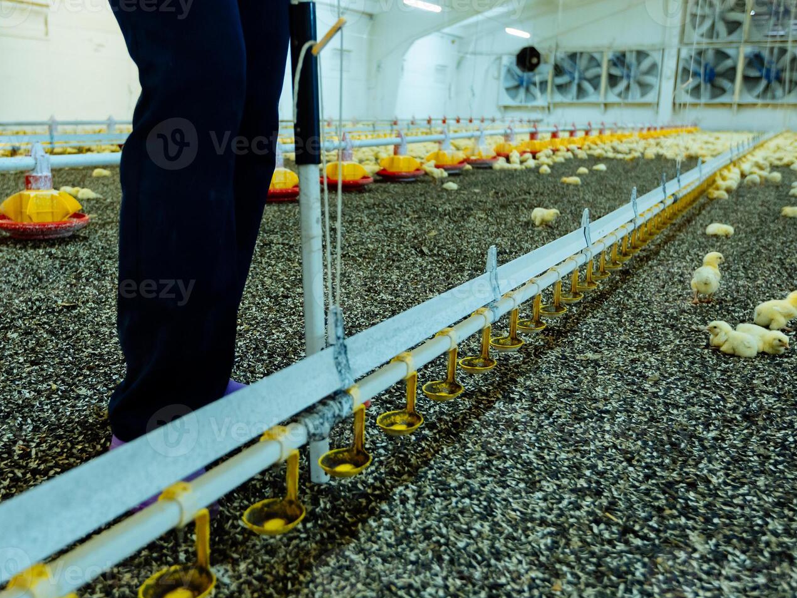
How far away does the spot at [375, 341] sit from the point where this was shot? 1.67 meters.
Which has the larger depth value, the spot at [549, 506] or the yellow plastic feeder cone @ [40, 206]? The yellow plastic feeder cone @ [40, 206].
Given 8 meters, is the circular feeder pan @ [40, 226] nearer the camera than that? Yep.
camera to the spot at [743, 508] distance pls 1.58 meters.
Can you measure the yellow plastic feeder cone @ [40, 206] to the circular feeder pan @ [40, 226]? 0.11 meters.
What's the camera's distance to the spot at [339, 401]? 1.58 meters.
